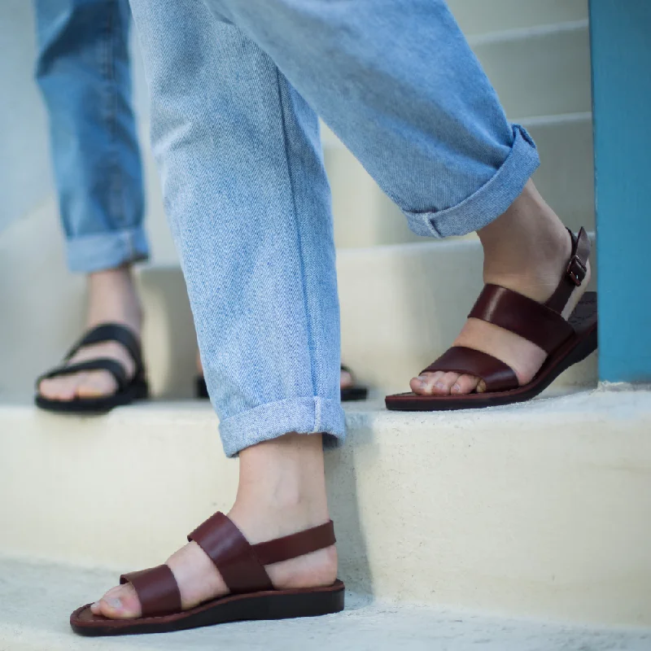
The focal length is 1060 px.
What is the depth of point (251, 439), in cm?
102.8
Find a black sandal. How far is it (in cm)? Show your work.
Pixel: (344, 391)
Opposite edges: (194, 387), (367, 391)
Size in pixels = sqrt((367 - 194)^2 + (391 - 387)^2) = 173 px
Actual size ≈ 22.4 cm
Distance from the camera = focal length * actual size / size in pixels = 1060 * 22.4 / 173 = 137.2 cm
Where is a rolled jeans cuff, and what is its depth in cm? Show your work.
Pixel: (482, 196)
Opposite edges: (429, 237), (536, 152)
Size in pixels = sqrt((536 - 429)^2 + (237 - 152)^2) = 137 px
Actual size ≈ 12.6 cm
Distance from the camera = focal length * actual size / size in pixels = 1060 * 12.6 / 137 = 97.5 cm
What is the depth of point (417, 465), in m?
1.104
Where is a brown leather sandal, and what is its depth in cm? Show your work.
Pixel: (233, 574)
Opposite edges: (70, 620), (334, 542)
Size in pixels = sqrt((334 - 70)^2 + (620 - 542)^2) = 275 px
Actual size ≈ 26.9 cm
Distance from the camera = focal length * actual size / size in pixels = 1060 * 26.9 / 275 = 103.7 cm
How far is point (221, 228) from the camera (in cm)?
103.5
